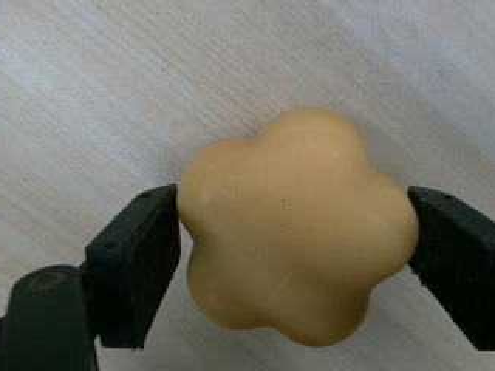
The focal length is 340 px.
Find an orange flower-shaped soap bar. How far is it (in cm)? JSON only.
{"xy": [300, 223], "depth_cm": 7.3}
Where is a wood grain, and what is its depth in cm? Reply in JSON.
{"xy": [88, 88], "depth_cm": 11.2}
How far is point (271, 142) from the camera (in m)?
0.075
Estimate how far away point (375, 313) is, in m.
0.126
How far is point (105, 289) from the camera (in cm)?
6.6
